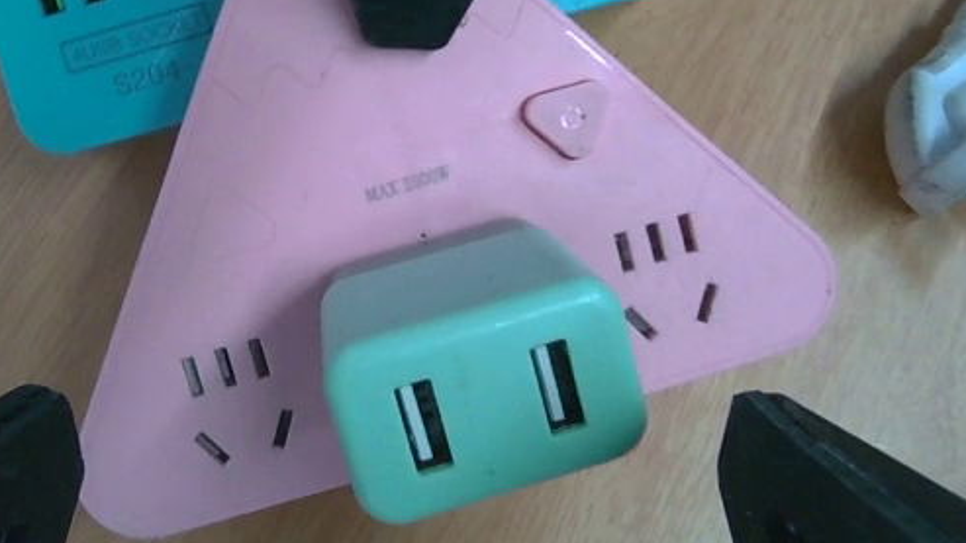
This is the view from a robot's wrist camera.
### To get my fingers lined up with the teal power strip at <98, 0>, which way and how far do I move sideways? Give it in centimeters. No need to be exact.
7 centimeters to the left, roughly.

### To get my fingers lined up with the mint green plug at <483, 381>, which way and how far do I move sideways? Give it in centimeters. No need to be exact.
1 centimeter to the right, roughly.

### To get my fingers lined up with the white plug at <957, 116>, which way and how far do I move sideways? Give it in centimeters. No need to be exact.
12 centimeters to the right, roughly.

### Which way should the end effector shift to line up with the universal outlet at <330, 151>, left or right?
I'd say left.

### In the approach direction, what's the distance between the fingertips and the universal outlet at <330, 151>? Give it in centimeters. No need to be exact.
6 centimeters more.

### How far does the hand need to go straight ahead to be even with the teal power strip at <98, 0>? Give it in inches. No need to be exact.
4 inches along the approach axis.

